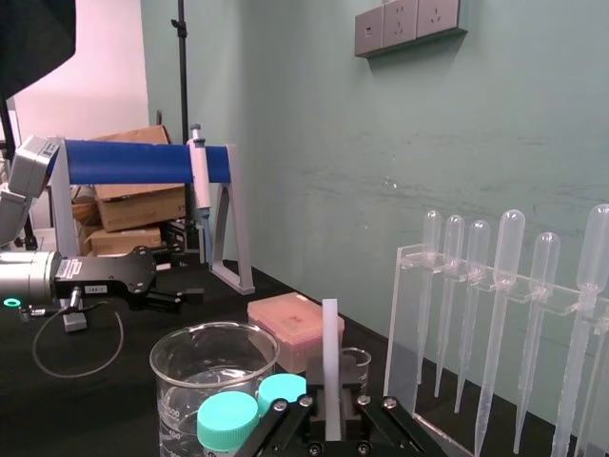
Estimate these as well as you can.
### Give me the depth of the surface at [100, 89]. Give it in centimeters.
235.9 cm

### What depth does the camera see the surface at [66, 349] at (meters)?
0.494 m

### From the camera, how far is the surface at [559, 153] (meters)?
0.580 m

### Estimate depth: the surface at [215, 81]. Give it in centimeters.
156.7 cm

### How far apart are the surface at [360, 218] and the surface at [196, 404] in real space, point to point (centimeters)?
76.5 cm

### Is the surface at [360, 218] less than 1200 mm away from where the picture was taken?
yes

